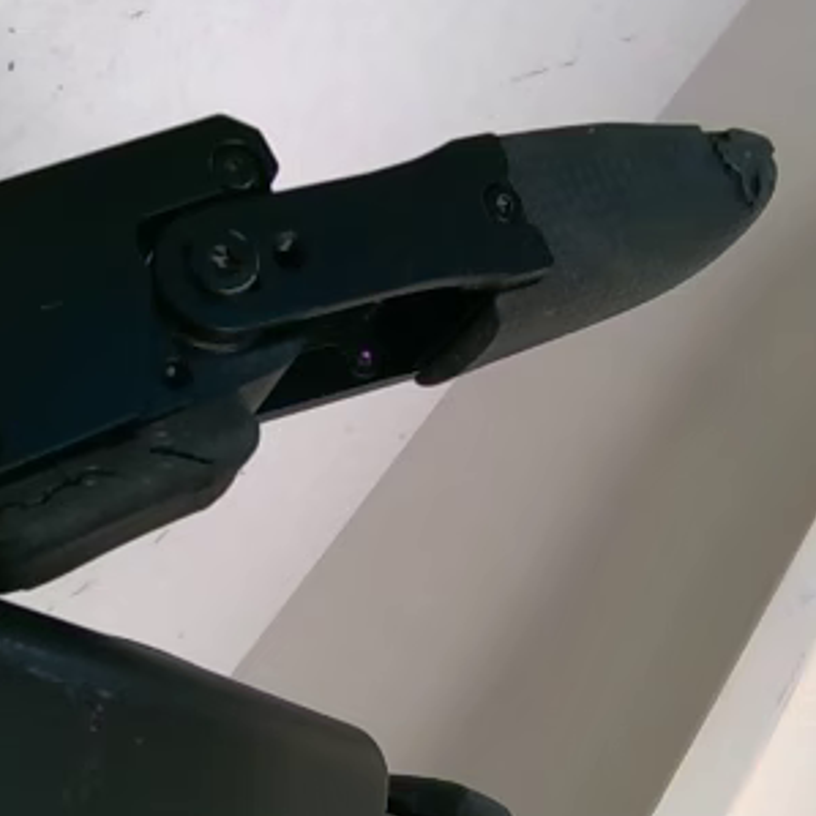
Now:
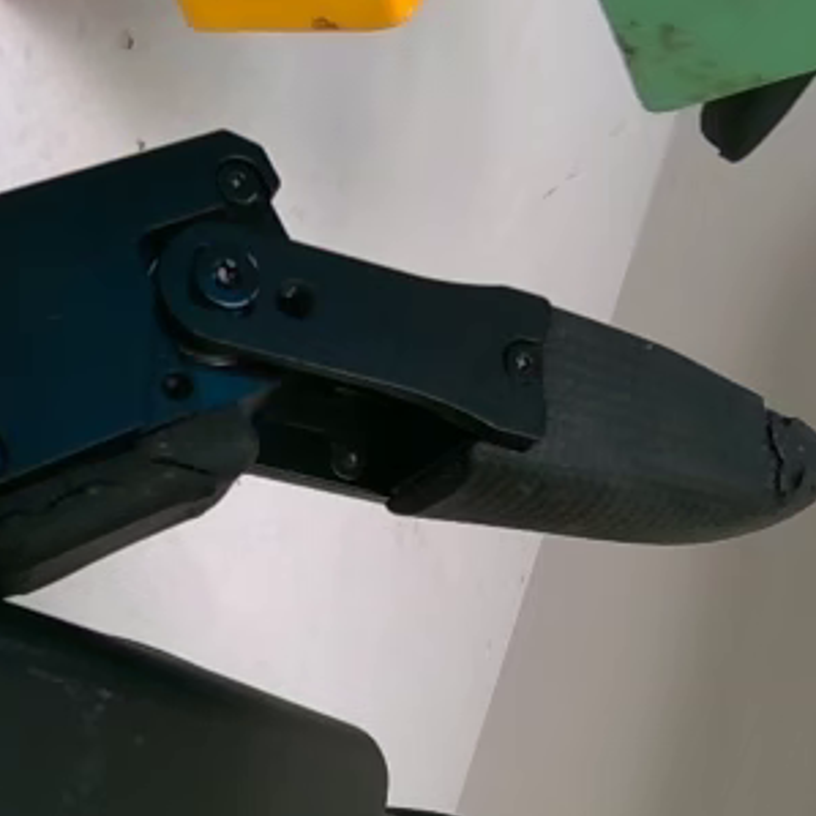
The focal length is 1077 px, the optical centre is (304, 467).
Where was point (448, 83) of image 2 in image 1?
out of view
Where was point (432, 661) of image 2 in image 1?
[282, 484]
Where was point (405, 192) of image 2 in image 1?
[365, 13]
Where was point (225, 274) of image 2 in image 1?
on the gripper
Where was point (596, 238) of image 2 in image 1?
hidden
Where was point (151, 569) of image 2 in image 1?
out of view
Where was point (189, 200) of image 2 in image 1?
on the gripper
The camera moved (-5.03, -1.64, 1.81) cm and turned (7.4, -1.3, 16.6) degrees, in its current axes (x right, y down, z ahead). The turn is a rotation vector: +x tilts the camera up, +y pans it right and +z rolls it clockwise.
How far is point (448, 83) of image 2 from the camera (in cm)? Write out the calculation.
In image 1: out of view, so can't triangulate
Depth ≈ 44.4 cm
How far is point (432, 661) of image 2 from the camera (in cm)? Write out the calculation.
In image 1: (282, 484)
Lens distortion: small
With the camera's turn undone = (282, 484) rotated by (-7.4, 1.3, -16.6) degrees = (332, 624)
Disparity in x = 332 − 432 = -100 px
Pixels from centre = 332 − 304 = 28 px
Depth = (focal length × move right − pixels from centre × move ahead) ÷ disparity = (1077 × (-5.03) − 28 × 1.81) ÷ (-100) = (-5417.31 − 50.68) ÷ (-100) = -5467.99 ÷ (-100) = 54.7 cm
